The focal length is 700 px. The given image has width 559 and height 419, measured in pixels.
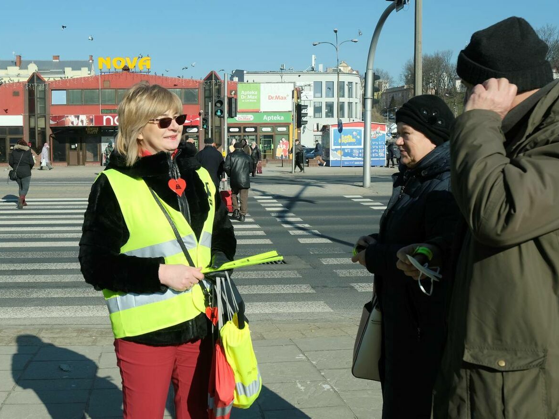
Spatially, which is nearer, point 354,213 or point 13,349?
point 13,349

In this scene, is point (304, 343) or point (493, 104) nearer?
point (493, 104)

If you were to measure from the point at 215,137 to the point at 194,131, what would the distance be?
13.1 feet

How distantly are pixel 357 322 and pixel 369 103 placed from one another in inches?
645

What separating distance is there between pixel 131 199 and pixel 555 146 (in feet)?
5.21

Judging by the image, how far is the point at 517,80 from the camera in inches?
77.9

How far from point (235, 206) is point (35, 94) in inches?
1583

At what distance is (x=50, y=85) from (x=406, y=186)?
172 ft

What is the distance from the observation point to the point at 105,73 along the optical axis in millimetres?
52602

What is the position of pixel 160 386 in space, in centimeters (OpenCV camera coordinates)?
(-47, 69, 276)

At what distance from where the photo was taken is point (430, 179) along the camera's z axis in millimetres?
2807

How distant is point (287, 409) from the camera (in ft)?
13.8

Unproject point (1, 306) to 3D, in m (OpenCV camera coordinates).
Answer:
(-2.99, 1.05, 7.56)

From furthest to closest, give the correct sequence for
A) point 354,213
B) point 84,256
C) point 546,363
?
point 354,213, point 84,256, point 546,363

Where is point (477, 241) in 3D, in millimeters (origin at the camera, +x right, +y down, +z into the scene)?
(528, 85, 1865)

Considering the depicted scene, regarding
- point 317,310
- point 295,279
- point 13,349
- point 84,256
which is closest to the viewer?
point 84,256

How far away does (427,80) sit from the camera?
67.2 m

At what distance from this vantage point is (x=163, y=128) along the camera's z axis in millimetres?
2871

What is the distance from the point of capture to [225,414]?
2.77 meters

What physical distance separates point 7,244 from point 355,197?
11.4m

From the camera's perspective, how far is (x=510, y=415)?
1798 millimetres

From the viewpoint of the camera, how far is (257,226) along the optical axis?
1457cm

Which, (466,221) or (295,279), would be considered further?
(295,279)
